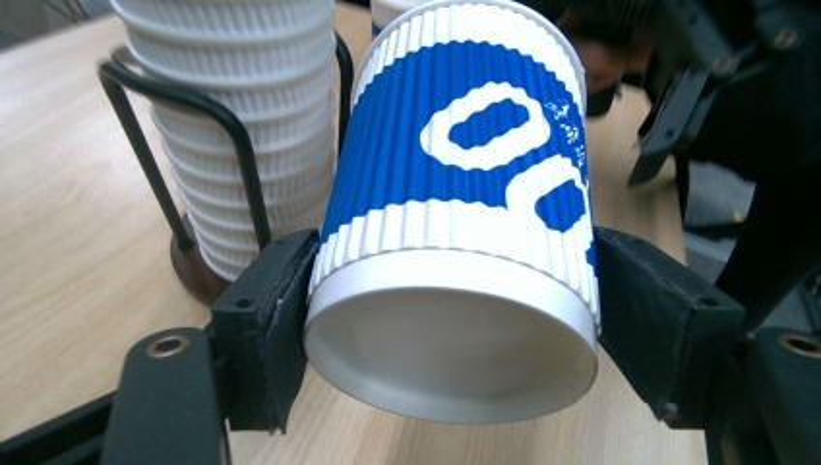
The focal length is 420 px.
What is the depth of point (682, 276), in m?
0.074
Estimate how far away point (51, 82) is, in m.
0.354
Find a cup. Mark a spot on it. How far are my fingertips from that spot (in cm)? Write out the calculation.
Where the fingertips would meet: at (446, 260), depth ~ 11.4 cm
Cup: at (452, 324), depth ~ 7.2 cm
Forward = object depth - fingertip depth = 7.2 - 11.4 = -4.2 cm
Right of the fingertips ~ -0.3 cm
Down from the fingertips ~ 0.8 cm
Distance = sqrt(forward**2 + right**2 + down**2) = sqrt((-4.2)**2 + (-0.3)**2 + 0.8**2) = 4.3 cm
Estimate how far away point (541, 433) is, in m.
0.209
